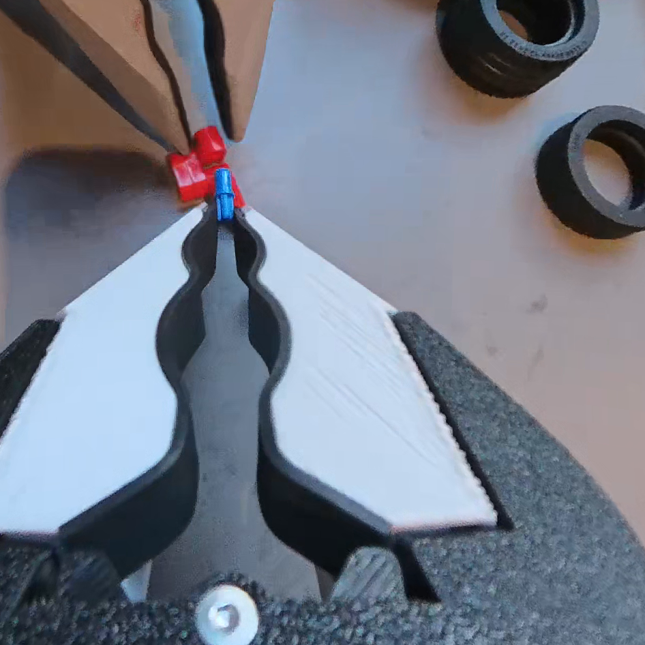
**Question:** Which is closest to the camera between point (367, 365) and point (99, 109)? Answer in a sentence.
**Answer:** Point (367, 365) and point (99, 109) differ in depth, and the closer of them is point (367, 365).

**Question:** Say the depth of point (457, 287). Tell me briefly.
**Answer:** Looking through the camera, point (457, 287) is about 18.4cm away.

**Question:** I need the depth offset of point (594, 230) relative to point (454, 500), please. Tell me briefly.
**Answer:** Along the optical axis, point (594, 230) lies beyond point (454, 500) by 12.1cm.

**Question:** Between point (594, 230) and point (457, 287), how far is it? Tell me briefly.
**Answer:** Taking depth into account, point (457, 287) and point (594, 230) are 5.0cm apart.

